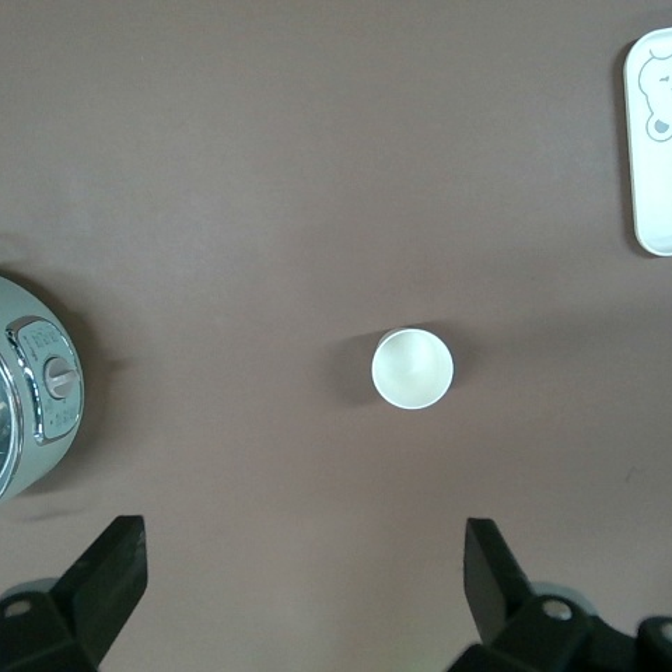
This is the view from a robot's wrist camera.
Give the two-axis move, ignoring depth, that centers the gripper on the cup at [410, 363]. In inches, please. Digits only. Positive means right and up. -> [3.4, 0.1]
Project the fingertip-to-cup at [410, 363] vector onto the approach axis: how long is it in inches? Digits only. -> 16.9
